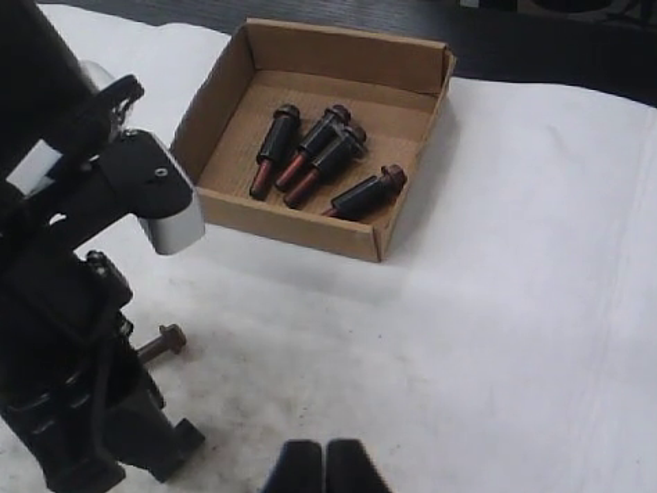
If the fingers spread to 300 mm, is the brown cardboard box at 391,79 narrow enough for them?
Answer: yes
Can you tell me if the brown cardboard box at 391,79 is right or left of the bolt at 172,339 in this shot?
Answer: right
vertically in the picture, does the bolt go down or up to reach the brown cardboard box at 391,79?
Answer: up
